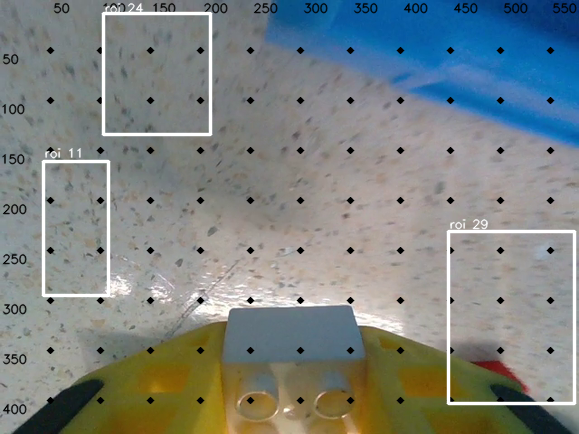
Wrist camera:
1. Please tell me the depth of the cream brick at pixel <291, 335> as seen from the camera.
80 mm.
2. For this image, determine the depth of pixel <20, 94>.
117 mm.
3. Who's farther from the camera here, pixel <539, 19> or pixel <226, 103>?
Pixel <226, 103>.
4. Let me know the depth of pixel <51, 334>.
143 mm.
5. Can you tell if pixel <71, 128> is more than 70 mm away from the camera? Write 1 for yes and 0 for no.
1
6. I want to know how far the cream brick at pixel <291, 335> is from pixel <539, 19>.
89 mm.
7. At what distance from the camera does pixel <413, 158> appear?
141 mm.
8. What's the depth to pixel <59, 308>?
140 mm.
